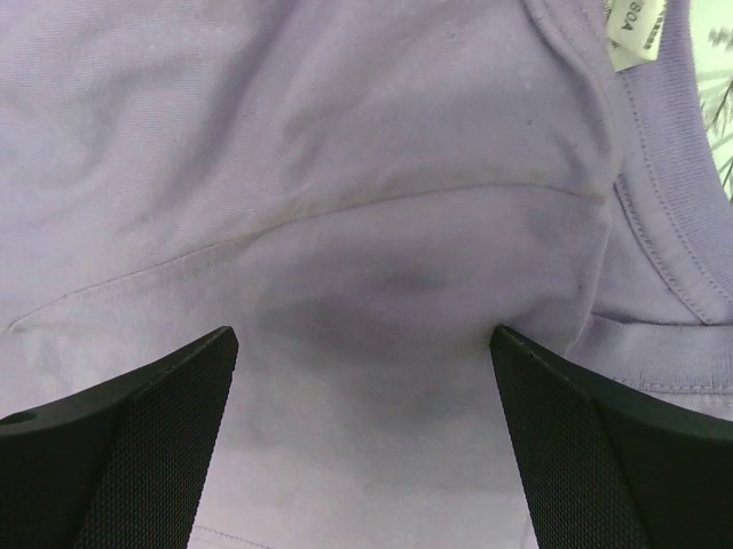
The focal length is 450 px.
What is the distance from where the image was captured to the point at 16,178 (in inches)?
6.41

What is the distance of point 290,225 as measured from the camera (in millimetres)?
150

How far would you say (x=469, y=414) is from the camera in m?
0.16

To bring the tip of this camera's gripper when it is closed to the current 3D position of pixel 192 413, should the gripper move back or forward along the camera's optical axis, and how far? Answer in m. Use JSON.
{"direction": "back", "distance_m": 0.037}

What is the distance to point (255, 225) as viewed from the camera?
15.2cm

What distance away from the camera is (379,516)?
0.18m

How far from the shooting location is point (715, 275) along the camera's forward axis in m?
0.14

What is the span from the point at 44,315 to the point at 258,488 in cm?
11.2

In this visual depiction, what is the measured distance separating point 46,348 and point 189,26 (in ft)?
0.46

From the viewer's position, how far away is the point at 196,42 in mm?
136

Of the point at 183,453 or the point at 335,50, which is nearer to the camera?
the point at 183,453

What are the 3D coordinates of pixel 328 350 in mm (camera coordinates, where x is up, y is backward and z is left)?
(-25, -162, 14)

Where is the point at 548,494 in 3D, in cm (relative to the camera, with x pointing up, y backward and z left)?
(-5.0, -10.3, -4.2)

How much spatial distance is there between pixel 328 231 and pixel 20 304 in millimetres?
133

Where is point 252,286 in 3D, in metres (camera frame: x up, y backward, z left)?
(-0.002, -0.158, 0.040)

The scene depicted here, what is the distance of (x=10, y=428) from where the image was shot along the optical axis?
68mm

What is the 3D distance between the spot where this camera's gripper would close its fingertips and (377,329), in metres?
0.008

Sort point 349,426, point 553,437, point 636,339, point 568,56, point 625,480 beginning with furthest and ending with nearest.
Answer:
1. point 349,426
2. point 636,339
3. point 568,56
4. point 553,437
5. point 625,480

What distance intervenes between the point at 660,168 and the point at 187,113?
0.15 meters

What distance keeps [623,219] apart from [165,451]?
0.460ft

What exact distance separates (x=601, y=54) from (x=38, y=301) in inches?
8.43

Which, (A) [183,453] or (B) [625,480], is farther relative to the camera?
(A) [183,453]

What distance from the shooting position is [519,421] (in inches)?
4.85

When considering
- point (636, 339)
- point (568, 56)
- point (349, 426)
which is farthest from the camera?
point (349, 426)

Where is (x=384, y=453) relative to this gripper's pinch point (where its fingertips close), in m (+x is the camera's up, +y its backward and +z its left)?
(-0.048, -0.024, -0.008)

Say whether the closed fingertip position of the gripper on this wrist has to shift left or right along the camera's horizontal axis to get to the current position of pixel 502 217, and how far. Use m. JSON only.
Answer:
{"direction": "right", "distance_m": 0.043}

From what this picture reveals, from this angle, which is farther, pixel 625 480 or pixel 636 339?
pixel 636 339
